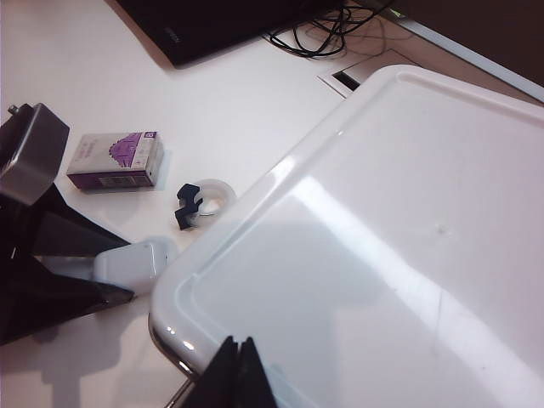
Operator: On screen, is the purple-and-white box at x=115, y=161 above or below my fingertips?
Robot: Above.
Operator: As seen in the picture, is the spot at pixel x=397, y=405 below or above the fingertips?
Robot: Below.
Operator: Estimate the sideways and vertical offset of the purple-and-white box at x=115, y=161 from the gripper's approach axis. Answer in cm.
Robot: Left: 14.5 cm and down: 7.2 cm.
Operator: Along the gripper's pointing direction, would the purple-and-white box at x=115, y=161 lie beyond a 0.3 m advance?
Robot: No.
